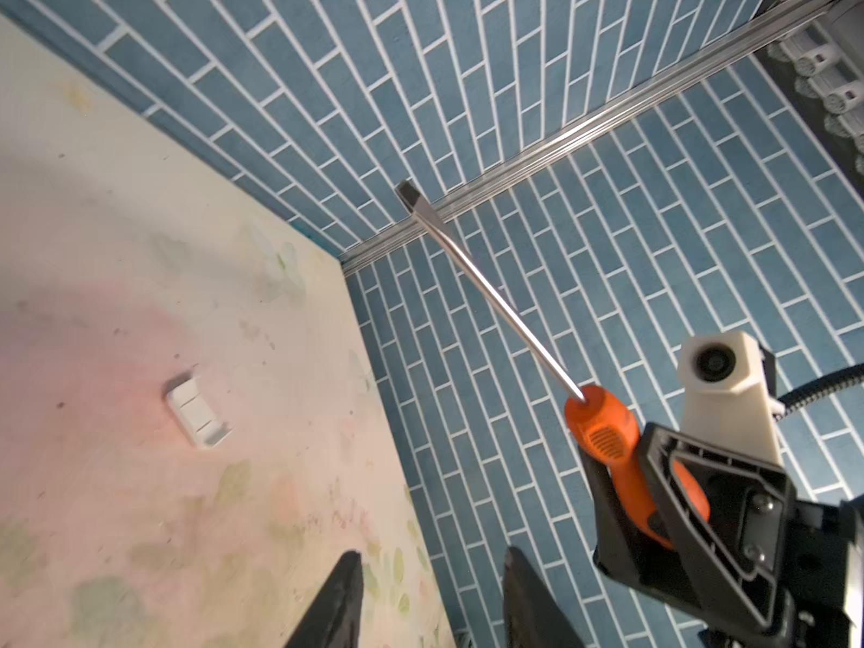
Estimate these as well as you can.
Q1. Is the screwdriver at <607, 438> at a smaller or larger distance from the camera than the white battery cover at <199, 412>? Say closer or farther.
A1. closer

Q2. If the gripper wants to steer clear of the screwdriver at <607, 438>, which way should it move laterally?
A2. left

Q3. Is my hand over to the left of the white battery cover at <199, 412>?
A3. no

